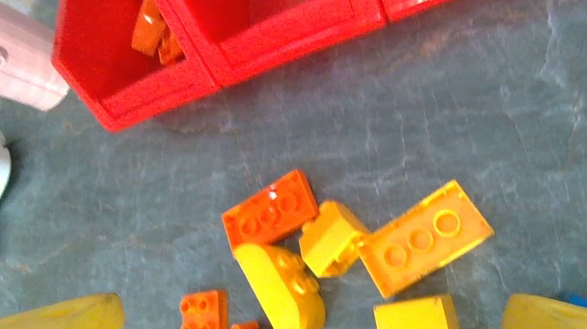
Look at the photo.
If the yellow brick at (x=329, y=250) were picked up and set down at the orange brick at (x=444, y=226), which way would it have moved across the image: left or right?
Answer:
right
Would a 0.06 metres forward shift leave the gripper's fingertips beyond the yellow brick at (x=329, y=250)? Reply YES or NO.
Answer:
NO
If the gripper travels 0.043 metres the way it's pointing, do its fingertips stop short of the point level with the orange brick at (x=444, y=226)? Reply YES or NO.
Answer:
YES
